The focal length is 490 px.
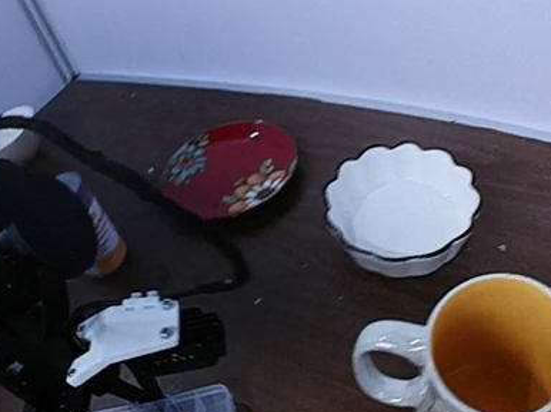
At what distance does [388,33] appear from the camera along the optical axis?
52.4 cm

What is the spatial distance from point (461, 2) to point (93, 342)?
0.462 m

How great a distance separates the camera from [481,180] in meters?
0.461

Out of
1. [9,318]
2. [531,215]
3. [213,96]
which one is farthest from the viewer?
[213,96]

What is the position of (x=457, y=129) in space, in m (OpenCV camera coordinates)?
(0.207, -0.087, 0.520)

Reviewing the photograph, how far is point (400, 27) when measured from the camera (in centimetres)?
51.2

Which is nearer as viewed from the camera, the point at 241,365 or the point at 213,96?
the point at 241,365

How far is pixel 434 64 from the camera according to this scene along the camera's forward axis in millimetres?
524

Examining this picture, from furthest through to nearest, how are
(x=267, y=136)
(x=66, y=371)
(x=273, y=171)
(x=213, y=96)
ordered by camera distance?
(x=213, y=96), (x=267, y=136), (x=273, y=171), (x=66, y=371)

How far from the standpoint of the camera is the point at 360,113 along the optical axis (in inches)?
22.60

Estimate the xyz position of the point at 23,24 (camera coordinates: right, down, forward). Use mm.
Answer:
(-466, -349, 783)

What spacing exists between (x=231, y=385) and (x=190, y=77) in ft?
1.716

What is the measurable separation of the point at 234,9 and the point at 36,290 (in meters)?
0.505

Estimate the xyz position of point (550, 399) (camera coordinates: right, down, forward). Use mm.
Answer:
(163, 110, 237)

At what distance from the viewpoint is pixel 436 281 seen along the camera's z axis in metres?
0.395

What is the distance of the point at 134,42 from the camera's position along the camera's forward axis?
2.435 feet

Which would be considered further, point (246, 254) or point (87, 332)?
point (246, 254)

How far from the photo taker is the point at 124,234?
51.8 cm

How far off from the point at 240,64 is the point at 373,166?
0.305 metres

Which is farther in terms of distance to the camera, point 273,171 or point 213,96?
point 213,96

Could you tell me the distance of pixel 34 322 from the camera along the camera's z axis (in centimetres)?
23.9

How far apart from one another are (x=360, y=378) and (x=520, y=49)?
37.7 centimetres

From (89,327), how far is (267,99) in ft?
1.440
